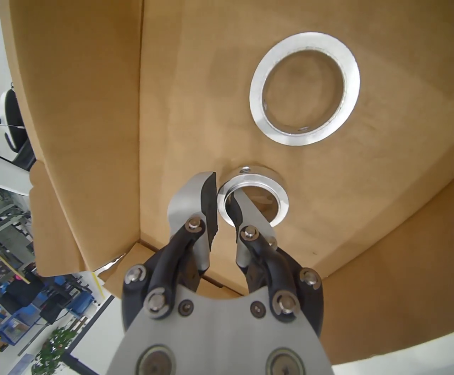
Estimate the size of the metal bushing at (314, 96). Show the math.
Real size ≈ 5.0 cm
Opposite edges: (262, 58), (346, 120)
Apparent size = √((346 − 262)² + (120 − 58)²) = 104 px
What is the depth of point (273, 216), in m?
0.119
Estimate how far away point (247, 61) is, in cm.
8.8
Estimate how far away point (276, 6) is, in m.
0.072
